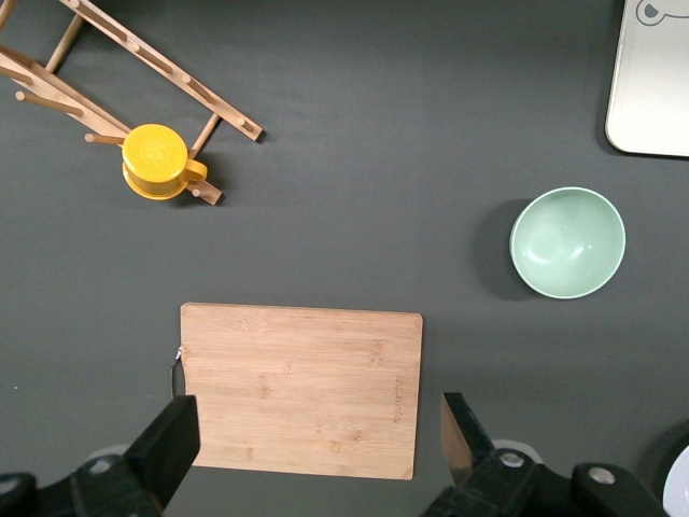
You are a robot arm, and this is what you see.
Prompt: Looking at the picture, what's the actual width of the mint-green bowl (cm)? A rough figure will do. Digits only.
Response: 13

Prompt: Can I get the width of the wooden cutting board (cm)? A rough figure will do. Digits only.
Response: 33

